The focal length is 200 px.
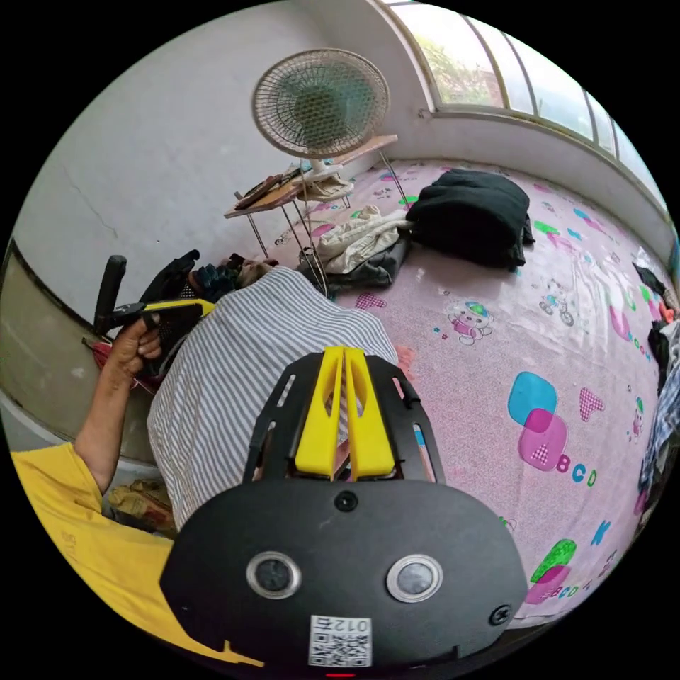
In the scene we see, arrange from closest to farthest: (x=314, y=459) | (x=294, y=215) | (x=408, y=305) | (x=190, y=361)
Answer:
(x=314, y=459)
(x=190, y=361)
(x=408, y=305)
(x=294, y=215)

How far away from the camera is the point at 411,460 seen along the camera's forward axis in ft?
0.19

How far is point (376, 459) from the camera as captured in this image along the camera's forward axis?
60mm

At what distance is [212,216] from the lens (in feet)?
3.05

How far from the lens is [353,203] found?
50.17 inches

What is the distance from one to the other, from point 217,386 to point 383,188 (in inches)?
68.49

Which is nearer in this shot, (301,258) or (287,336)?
(287,336)

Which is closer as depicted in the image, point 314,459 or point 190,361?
point 314,459

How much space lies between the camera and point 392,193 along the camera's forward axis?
1170 millimetres

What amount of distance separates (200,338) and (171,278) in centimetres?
44.3

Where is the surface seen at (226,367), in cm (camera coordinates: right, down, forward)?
(-16.8, 3.4, 26.6)

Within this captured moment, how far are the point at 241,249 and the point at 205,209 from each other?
1.258ft

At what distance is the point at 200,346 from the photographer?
0.996 feet

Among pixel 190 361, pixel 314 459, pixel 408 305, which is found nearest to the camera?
pixel 314 459

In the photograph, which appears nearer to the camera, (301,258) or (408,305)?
(408,305)

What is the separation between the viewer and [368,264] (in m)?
0.72

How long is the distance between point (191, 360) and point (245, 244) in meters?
1.23

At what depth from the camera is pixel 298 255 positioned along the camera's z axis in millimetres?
1102

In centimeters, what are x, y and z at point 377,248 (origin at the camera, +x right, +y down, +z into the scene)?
(15.2, -39.0, 73.6)

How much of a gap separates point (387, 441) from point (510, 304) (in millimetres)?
762

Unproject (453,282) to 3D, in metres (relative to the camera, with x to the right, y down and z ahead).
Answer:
(0.429, -0.233, 0.653)

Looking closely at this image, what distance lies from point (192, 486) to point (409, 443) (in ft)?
1.01

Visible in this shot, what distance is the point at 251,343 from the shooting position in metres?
0.28
